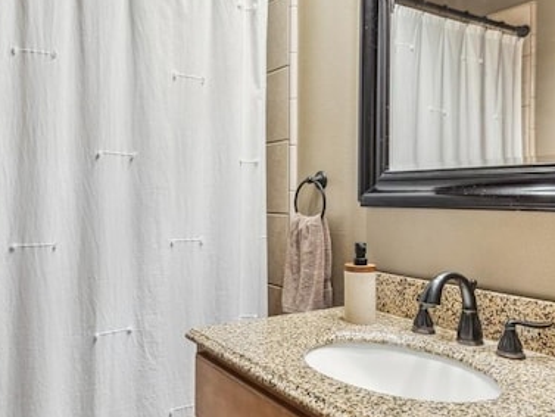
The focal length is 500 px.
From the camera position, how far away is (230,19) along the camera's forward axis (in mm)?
1546

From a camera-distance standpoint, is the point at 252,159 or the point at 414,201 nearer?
the point at 414,201

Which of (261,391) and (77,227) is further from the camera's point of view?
(77,227)

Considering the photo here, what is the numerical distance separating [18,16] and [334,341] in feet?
3.59

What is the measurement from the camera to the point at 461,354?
37.4 inches

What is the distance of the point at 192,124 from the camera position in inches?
57.6

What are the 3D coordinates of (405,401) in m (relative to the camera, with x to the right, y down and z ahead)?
(0.18, 0.28, 0.74)

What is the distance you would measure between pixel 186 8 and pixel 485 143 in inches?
36.2

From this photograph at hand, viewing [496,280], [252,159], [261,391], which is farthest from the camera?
[252,159]

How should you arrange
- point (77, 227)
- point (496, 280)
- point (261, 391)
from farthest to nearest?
point (77, 227)
point (496, 280)
point (261, 391)

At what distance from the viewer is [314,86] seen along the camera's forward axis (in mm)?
1555

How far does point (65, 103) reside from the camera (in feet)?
4.11

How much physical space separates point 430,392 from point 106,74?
109cm

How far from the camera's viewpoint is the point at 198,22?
1475 mm

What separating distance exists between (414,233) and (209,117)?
0.69m

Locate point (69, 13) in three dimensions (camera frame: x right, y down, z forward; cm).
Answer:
(-55, -51, 127)

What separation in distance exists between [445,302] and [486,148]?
35 centimetres

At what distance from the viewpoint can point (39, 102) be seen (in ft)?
4.00

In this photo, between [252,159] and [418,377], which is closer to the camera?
[418,377]

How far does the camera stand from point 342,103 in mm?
1450

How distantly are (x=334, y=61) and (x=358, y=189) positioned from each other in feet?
1.30

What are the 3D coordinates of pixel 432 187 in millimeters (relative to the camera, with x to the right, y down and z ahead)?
(357, -49, 1188)

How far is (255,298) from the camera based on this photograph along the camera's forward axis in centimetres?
162
